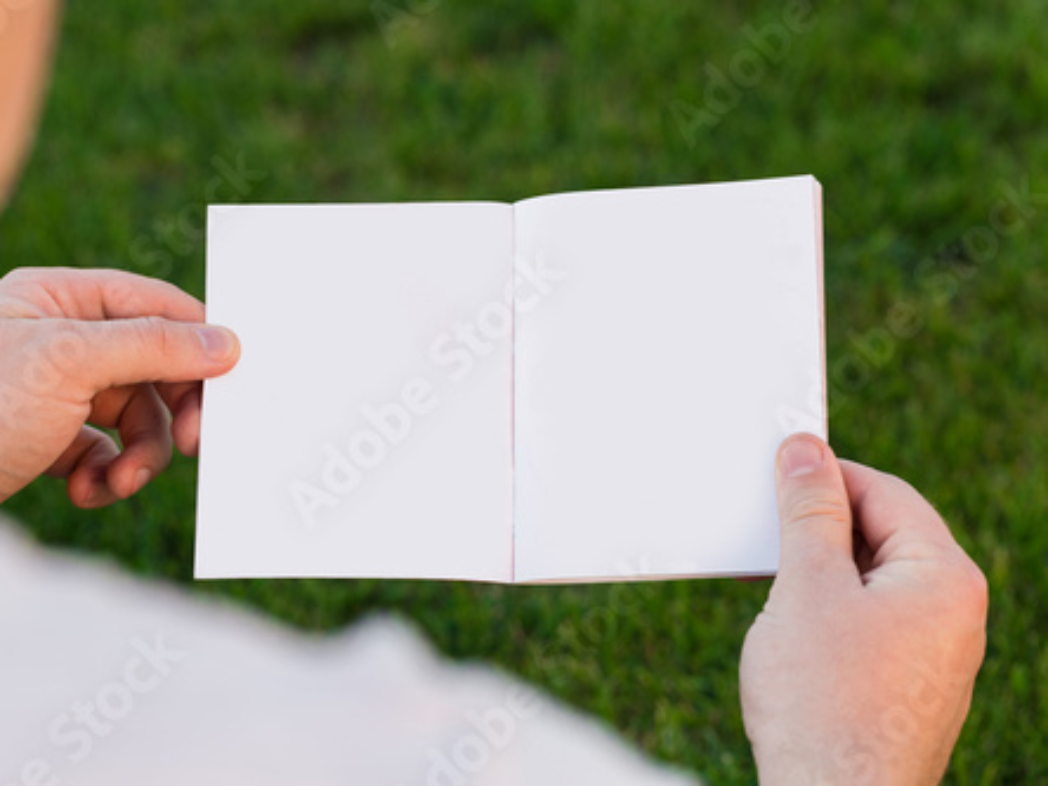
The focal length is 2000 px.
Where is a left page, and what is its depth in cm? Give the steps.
Location: (357, 393)
Endpoints: (343, 577), (376, 208)
Apparent size = √((376 - 343)² + (577 - 208)²) = 370 px
Physical size ≈ 12.8 cm
Depth = focal length × physical size / apparent size = 2000 × 12.8 / 370 = 69.2 cm
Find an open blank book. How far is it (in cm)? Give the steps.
Location: (513, 385)
Endpoints: (201, 428), (820, 348)
Apparent size = √((820 - 201)² + (428 - 348)²) = 624 px
Physical size ≈ 21.3 cm
Depth = focal length × physical size / apparent size = 2000 × 21.3 / 624 = 68.3 cm
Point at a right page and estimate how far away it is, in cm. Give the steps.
Location: (662, 376)
Endpoints: (610, 579), (714, 187)
Apparent size = √((714 - 610)² + (579 - 187)²) = 406 px
Physical size ≈ 13.7 cm
Depth = focal length × physical size / apparent size = 2000 × 13.7 / 406 = 67.5 cm
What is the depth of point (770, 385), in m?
0.668
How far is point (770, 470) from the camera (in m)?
0.662
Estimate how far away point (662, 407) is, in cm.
67.7
